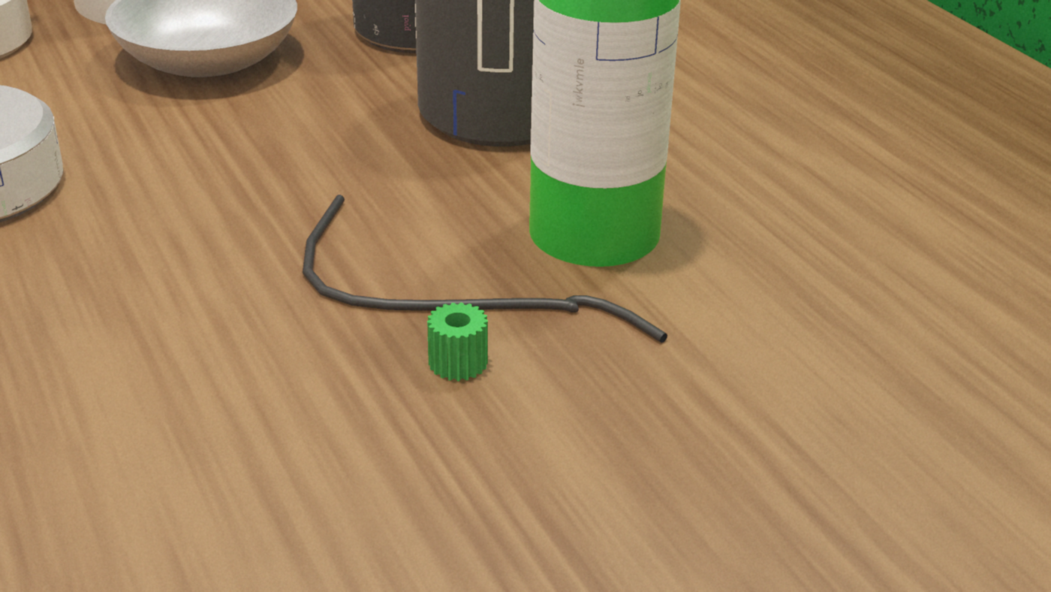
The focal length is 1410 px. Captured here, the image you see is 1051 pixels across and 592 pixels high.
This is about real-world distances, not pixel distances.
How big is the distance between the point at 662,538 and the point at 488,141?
0.915 ft

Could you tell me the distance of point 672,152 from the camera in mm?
706

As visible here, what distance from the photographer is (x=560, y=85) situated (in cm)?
57.7

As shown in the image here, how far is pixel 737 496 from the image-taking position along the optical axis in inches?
19.69

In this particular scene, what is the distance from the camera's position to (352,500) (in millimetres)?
494

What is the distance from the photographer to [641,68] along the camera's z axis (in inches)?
22.41

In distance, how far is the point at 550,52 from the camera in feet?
1.882

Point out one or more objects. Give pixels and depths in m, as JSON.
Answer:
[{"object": "bowl", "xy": [200, 31], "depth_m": 0.805}]

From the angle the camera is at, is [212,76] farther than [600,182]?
Yes

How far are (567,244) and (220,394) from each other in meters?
0.167

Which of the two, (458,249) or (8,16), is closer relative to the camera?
(458,249)

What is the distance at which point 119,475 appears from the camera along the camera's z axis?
503mm

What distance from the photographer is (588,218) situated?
0.606 metres

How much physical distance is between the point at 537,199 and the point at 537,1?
3.56 inches

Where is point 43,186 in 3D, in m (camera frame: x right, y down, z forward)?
(-0.222, -0.050, 0.649)

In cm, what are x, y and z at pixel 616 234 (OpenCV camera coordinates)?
(4.0, -2.7, 61.1)

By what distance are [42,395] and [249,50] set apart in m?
0.266

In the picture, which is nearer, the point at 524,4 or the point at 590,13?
the point at 590,13
